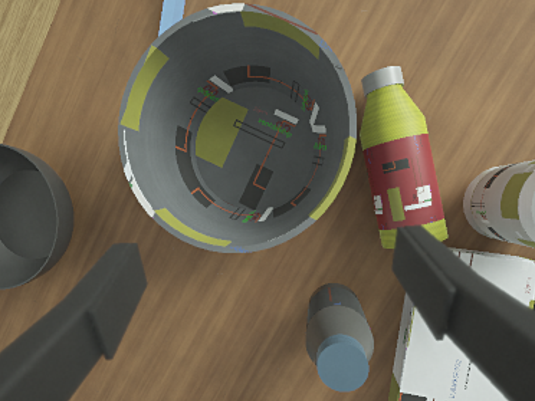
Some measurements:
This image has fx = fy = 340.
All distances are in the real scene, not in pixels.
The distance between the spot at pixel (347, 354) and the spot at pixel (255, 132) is 20 cm.
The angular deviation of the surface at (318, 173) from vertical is 22 deg.
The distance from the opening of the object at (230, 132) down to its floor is 8 cm.
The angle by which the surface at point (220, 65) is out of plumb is 19 deg.
